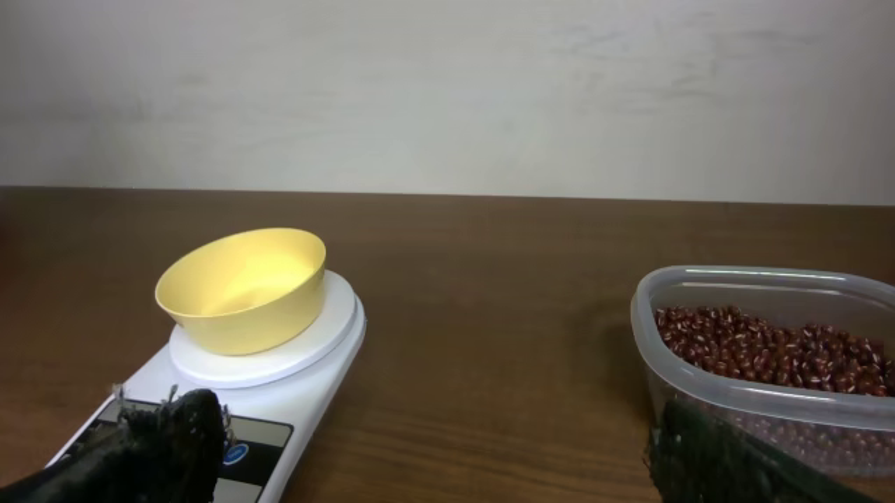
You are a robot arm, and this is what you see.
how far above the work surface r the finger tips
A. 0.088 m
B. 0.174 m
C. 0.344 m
B

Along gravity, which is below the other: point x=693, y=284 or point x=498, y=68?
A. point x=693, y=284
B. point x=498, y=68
A

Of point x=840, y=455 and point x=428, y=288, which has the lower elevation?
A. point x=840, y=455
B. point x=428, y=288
B

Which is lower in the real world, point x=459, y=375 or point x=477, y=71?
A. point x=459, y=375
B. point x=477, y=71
A

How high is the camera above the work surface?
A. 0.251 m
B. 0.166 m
A

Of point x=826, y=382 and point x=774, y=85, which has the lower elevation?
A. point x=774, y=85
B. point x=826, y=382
B

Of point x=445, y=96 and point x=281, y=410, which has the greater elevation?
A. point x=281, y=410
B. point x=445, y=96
B

